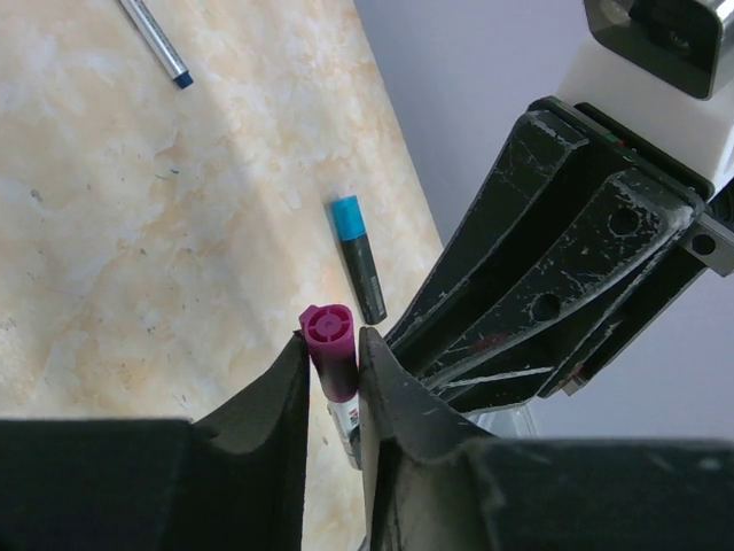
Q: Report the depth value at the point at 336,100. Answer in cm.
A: About 43.3 cm from the camera.
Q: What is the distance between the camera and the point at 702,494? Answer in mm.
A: Maybe 33 mm.
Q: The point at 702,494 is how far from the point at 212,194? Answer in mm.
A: Approximately 299 mm.
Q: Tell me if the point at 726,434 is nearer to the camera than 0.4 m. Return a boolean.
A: False
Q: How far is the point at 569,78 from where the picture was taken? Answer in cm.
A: Its depth is about 16.0 cm.
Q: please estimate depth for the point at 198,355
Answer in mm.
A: Estimated at 274 mm.
